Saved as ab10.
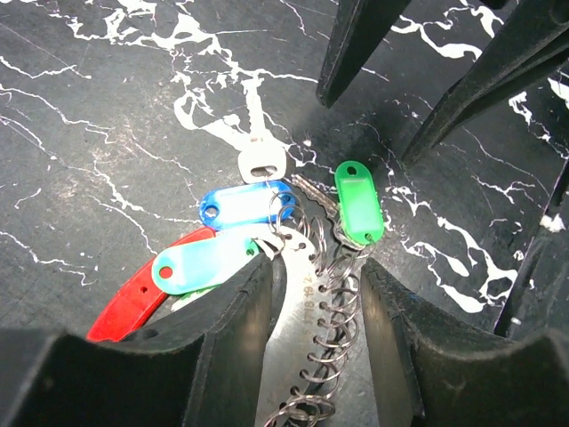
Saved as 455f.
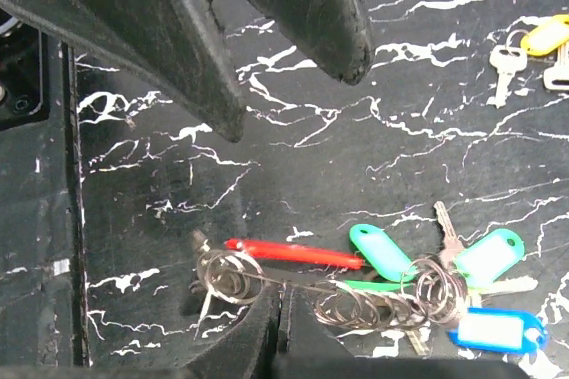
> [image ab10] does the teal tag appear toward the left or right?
left
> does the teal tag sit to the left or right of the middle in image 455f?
right
